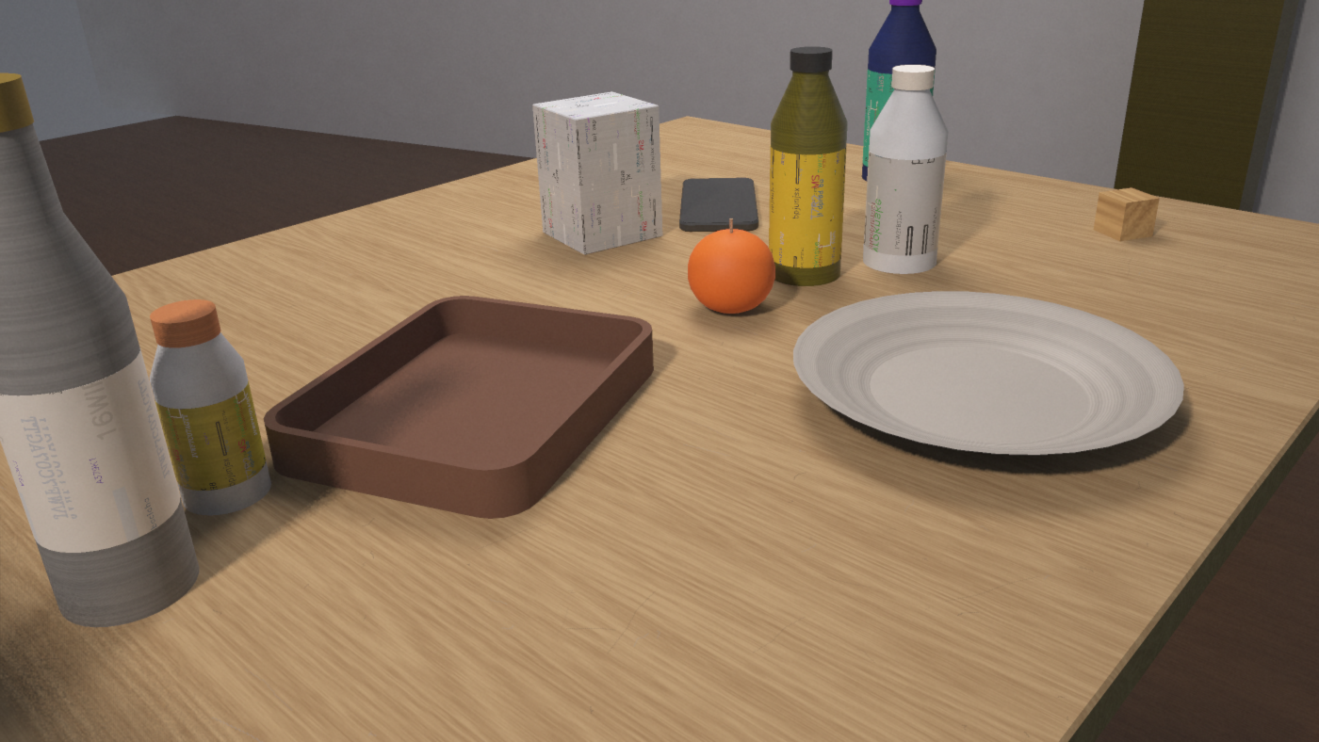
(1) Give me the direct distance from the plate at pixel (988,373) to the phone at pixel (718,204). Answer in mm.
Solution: 383 millimeters
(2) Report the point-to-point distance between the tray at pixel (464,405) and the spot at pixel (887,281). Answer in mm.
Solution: 351 millimeters
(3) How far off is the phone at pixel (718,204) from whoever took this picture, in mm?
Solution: 973 millimeters
